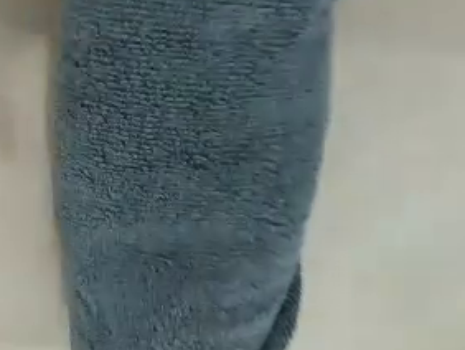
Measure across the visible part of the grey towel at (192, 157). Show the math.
Actual span ≈ 8.2 cm
Endpoints: (52, 144), (319, 170)
Apparent span = √((319 − 52)² + (170 − 144)²) = 268 px
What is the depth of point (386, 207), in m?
0.291
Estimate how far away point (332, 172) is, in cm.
26.8
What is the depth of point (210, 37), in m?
0.143
